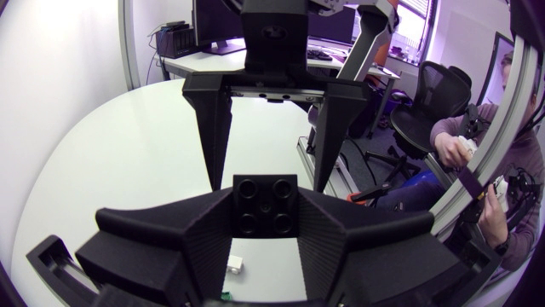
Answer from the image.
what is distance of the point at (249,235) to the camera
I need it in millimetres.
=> 87 millimetres
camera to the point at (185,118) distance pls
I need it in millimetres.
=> 585 millimetres
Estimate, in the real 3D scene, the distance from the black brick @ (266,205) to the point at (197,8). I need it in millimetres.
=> 1141 millimetres
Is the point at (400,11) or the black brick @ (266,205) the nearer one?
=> the black brick @ (266,205)
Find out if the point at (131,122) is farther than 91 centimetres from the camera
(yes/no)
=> no
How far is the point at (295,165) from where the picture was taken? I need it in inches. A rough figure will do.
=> 18 inches
